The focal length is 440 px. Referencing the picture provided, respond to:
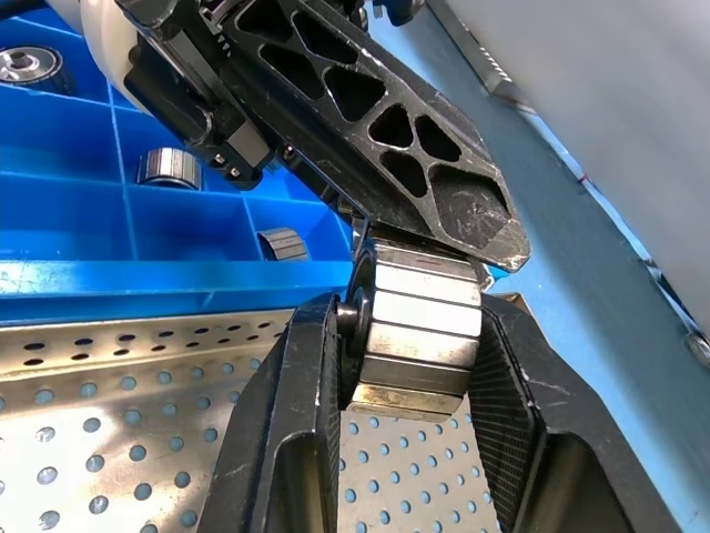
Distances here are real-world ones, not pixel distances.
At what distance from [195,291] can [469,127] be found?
114 millimetres

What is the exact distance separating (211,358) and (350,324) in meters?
0.142

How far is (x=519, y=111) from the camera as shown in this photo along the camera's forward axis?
0.660 meters

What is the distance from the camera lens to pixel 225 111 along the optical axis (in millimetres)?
98

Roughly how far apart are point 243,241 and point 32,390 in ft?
0.351

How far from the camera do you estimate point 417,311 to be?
0.267 ft

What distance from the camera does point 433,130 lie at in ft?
0.293

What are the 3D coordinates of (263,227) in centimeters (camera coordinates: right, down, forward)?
(-4.9, -2.4, 24.4)

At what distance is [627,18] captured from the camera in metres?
0.525

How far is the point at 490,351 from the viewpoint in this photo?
0.079 m

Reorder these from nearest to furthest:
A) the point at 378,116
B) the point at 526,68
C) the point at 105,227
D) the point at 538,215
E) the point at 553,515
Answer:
the point at 553,515
the point at 378,116
the point at 105,227
the point at 538,215
the point at 526,68

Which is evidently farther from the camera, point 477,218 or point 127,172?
point 127,172

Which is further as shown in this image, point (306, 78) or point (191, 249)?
point (191, 249)

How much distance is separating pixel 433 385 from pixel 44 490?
0.152 meters

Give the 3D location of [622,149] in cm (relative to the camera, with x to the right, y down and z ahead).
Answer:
(34.6, -15.6, 55.2)

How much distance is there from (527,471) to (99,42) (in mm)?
123

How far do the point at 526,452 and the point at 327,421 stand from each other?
2.9 centimetres

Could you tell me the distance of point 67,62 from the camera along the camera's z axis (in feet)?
0.728

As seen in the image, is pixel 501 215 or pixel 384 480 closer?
pixel 501 215

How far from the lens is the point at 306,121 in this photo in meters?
0.089

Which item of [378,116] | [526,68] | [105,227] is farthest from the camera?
[526,68]

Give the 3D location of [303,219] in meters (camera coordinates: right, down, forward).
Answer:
(-0.028, -0.030, 0.256)

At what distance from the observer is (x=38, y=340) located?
0.488 feet
